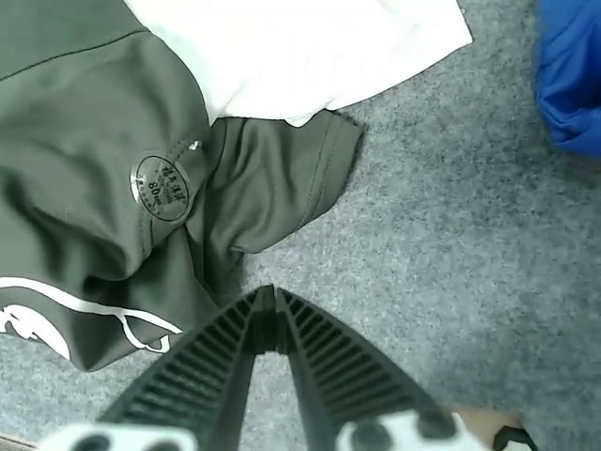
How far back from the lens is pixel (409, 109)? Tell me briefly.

Looks like 22.9 cm.

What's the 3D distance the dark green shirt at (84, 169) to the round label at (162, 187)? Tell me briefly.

Best guess: 3.4 cm.

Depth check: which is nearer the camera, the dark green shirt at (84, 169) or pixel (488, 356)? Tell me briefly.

The dark green shirt at (84, 169), by the look of it.

